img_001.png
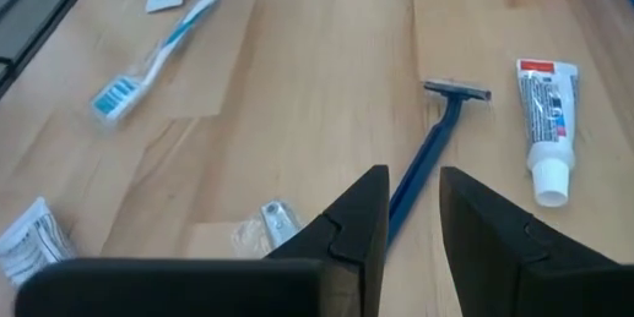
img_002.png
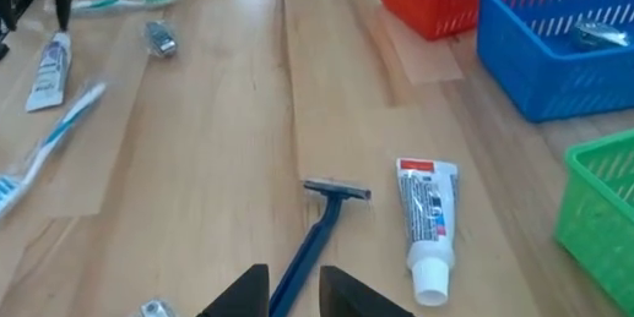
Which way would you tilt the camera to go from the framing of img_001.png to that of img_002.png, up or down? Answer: up
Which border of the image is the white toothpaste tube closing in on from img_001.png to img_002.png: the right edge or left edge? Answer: left edge
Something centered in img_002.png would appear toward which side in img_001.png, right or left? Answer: right
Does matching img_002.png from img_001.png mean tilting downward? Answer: no
